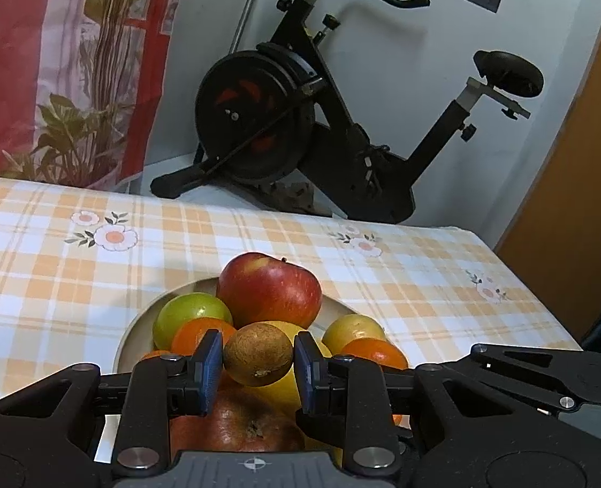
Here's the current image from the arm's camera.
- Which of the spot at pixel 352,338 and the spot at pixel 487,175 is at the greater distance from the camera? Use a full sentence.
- Measured from the camera, the farther of the spot at pixel 352,338 and the spot at pixel 487,175 is the spot at pixel 487,175.
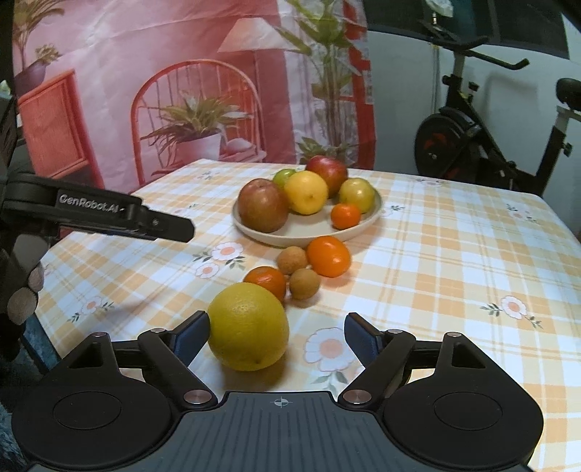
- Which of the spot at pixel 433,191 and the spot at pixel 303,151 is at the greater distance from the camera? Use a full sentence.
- Measured from the camera, the farther of the spot at pixel 433,191 and the spot at pixel 303,151 is the spot at pixel 303,151.
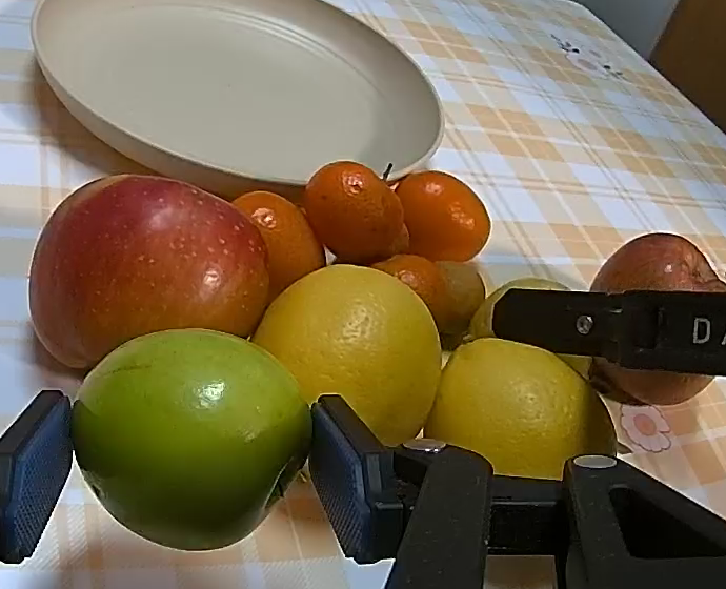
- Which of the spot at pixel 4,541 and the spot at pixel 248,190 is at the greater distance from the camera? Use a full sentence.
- Measured from the camera, the farther of the spot at pixel 4,541 and the spot at pixel 248,190 is the spot at pixel 248,190.
